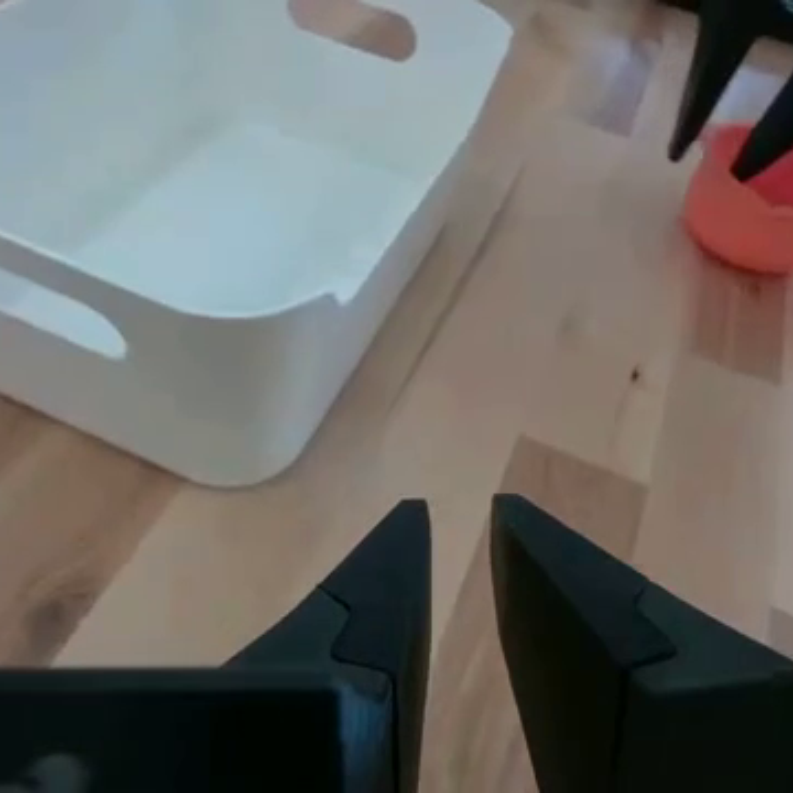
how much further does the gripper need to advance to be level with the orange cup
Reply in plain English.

Approx. 233mm.

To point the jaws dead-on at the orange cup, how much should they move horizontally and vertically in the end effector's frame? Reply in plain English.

The offset is 157mm right and 23mm up.

